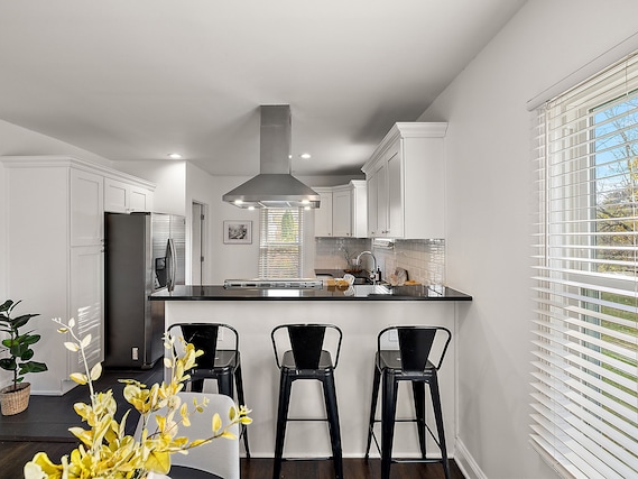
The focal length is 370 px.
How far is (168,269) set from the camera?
433 cm

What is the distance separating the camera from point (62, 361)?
132 inches

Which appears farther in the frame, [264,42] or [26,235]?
[26,235]

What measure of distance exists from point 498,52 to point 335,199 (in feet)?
13.2

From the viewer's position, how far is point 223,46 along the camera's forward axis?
2073 millimetres

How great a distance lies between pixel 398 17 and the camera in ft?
5.95

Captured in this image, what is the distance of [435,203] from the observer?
2763 millimetres

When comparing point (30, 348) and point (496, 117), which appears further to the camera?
point (30, 348)

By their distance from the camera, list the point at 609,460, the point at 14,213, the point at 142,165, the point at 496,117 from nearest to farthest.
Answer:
the point at 609,460 → the point at 496,117 → the point at 14,213 → the point at 142,165

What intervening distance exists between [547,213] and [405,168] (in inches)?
50.2

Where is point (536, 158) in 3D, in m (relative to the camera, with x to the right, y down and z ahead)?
(0.95, -0.35, 1.65)

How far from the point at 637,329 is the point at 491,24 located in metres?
1.55

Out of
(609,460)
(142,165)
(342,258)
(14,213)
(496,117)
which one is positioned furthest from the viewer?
(342,258)

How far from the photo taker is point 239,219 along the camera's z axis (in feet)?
20.7

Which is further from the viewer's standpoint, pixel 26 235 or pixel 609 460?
pixel 26 235

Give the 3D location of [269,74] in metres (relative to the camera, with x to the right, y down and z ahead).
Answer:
(-0.33, -1.09, 2.43)

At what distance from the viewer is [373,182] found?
3947 millimetres

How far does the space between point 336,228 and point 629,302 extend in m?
4.71

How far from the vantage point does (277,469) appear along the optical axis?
217 cm

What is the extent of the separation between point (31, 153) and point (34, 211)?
717mm

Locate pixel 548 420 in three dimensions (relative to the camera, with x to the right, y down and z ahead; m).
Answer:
(0.94, 0.74, 1.54)

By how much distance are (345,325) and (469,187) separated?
122 centimetres

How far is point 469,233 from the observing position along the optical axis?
2.36 meters
